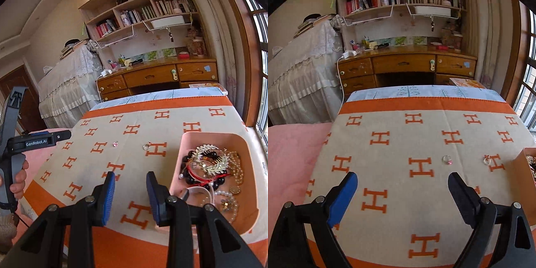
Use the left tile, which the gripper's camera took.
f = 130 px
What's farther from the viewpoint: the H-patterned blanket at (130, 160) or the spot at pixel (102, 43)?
Looks like the spot at pixel (102, 43).
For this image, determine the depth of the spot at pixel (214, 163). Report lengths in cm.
About 17.9 centimeters.
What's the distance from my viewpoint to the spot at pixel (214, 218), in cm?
Roughly 5.0 centimeters.
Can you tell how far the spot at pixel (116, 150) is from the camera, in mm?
It's about 320 millimeters away.
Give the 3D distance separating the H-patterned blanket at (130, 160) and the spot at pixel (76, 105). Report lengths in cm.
141.5 centimeters
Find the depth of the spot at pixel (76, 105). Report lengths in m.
About 1.427 meters.
